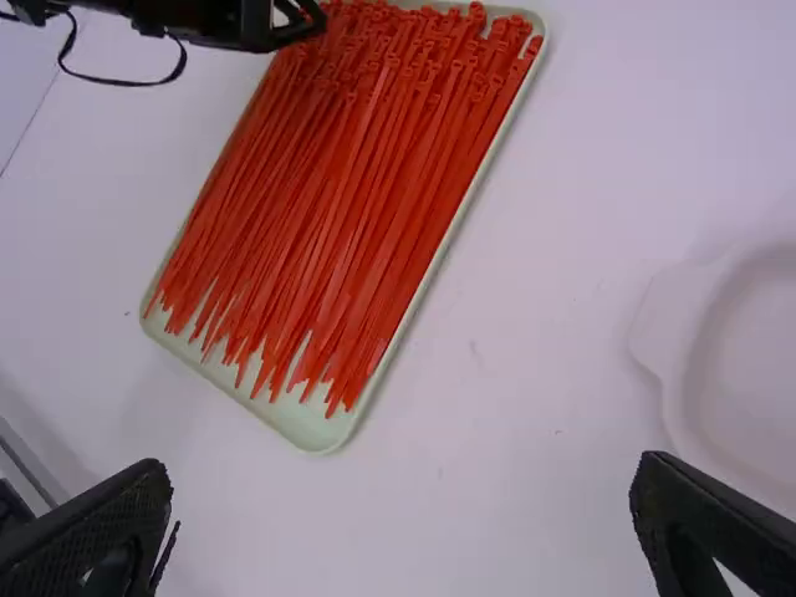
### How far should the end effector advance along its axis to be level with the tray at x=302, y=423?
21.9 cm in the pointing direction.

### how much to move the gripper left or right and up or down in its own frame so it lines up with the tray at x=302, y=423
The sideways and vertical offset from the gripper's axis to the tray at x=302, y=423 is 7.4 cm left and 16.7 cm down.

